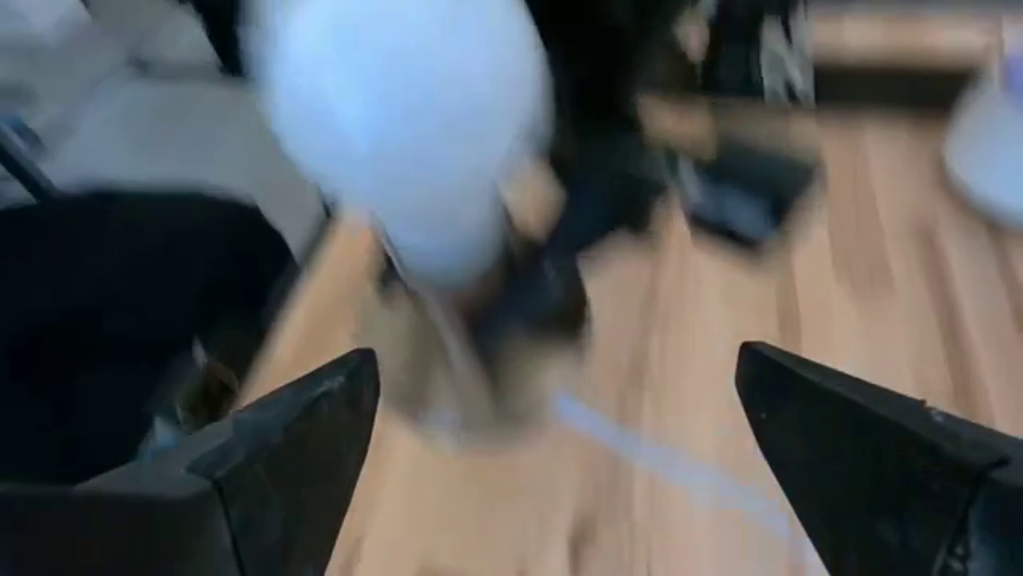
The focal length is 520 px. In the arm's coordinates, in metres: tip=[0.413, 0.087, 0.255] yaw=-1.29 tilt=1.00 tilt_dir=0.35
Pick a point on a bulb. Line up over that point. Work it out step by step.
Bulb: at (403, 82)
Going straight down, the gripper lands at: (575, 569)
Offset right in the image ~ -0.028 m
Offset up in the image ~ 0.050 m
Image right, in the arm's axes = (cos(yaw), sin(yaw)) = (cos(-1.29), sin(-1.29)) = (0.277, -0.961)
Image up, in the arm's axes = (-sin(yaw), cos(yaw)) = (0.961, 0.277)
Move = offset right * image right + offset up * image up = -0.028 * (0.277, -0.961) + 0.050 * (0.961, 0.277) = (0.040, 0.041) m
Target = tip + move = (0.413, 0.087) + (0.040, 0.041) = (0.453, 0.128) m
Length of the move = sqrt(0.040**2 + 0.041**2) = 0.057 m
Already lined up (within 0.02 m)? 0.057 >= 0.02, so no
